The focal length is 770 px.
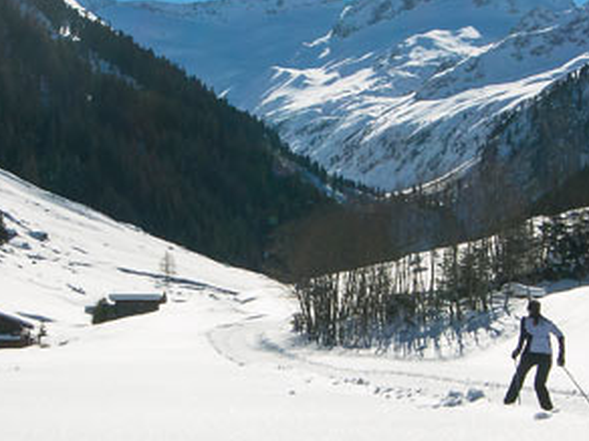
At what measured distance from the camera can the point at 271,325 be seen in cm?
6938

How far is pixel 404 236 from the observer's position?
2763 inches

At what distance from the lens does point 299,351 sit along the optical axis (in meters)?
44.5

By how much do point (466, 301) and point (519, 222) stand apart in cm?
766

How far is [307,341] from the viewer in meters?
53.5

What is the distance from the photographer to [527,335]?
41.7 feet

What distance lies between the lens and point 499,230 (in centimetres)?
5032

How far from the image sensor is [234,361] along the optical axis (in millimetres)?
30317

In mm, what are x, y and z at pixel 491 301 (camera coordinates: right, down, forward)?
(11707, 4781, 44515)

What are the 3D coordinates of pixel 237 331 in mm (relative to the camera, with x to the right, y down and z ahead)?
(-4368, 8972, 63567)

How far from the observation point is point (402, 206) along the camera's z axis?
67.6m

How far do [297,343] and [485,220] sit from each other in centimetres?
1561

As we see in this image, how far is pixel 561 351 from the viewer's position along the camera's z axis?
13.2 meters

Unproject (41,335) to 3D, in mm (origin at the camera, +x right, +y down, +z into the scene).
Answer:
(-20590, 9581, 67742)
